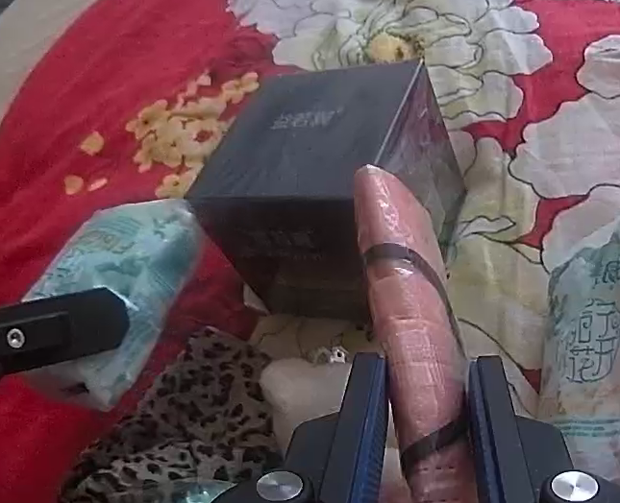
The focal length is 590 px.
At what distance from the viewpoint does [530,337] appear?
188mm

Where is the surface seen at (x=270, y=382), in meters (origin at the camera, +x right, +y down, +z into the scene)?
(-0.013, 0.039, 0.176)

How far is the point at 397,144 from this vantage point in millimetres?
189

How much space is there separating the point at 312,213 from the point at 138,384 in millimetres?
120

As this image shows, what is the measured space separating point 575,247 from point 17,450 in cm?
25.1

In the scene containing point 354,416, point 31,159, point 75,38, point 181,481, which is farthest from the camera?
point 75,38

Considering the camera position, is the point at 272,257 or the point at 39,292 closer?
the point at 39,292

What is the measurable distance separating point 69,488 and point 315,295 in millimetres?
120

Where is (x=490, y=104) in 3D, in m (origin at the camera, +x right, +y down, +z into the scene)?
(0.082, -0.068, 0.259)

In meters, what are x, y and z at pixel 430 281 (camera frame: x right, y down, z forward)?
(0.027, 0.007, 0.131)

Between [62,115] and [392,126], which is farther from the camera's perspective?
[62,115]

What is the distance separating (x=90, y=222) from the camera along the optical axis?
0.683ft

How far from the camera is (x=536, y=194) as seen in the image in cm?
21.8

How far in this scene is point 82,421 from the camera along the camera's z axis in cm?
24.3

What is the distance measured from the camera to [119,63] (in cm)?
40.4

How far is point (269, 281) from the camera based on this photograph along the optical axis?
230mm

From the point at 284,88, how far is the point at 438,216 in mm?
80

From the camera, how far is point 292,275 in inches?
8.69

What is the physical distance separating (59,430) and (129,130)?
0.186m

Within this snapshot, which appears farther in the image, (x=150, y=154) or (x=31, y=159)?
(x=31, y=159)

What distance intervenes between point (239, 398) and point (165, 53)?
10.84 inches

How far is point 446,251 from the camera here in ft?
0.741

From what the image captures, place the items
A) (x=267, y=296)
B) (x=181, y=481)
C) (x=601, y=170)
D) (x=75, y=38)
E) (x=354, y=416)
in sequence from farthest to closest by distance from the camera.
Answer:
1. (x=75, y=38)
2. (x=267, y=296)
3. (x=601, y=170)
4. (x=181, y=481)
5. (x=354, y=416)
